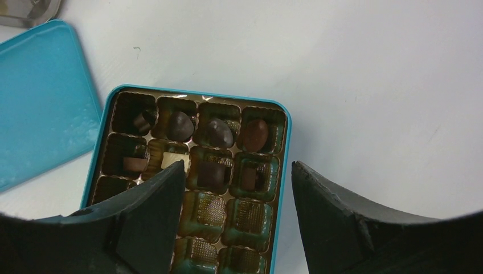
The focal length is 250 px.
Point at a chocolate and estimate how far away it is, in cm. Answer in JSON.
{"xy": [180, 125], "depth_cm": 25.2}
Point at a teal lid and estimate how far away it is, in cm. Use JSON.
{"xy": [49, 102], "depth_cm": 31.1}
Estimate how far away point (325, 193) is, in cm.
9.3
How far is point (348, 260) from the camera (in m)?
0.07
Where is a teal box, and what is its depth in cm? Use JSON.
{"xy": [228, 228], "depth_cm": 23.7}
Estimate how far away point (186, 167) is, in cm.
25.4
